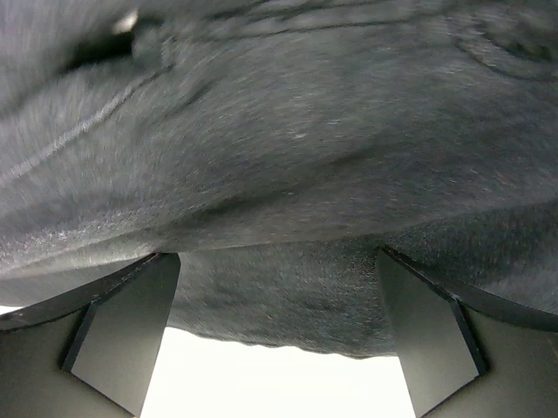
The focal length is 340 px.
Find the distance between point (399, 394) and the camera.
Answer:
about 18.1 centimetres
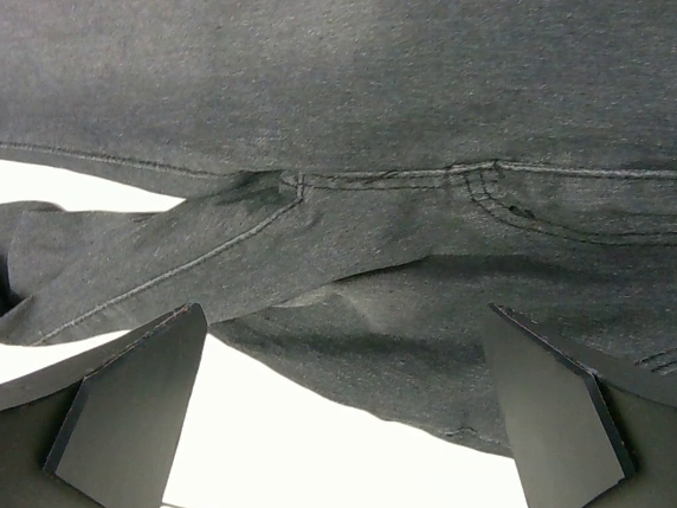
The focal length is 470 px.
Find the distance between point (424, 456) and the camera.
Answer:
about 26.1 centimetres
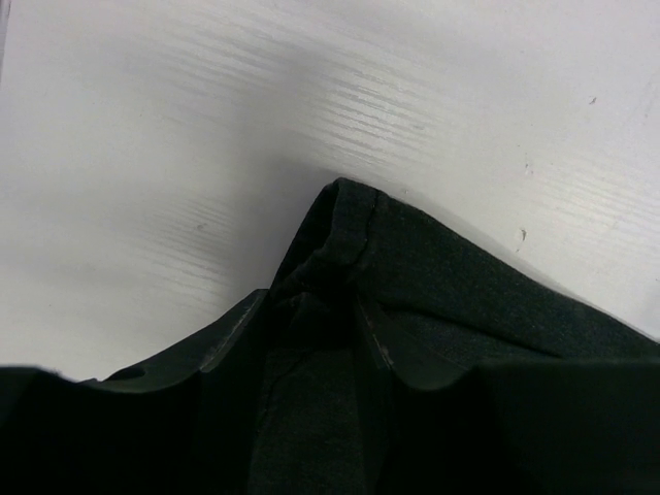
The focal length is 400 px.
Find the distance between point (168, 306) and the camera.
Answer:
about 15.7 centimetres
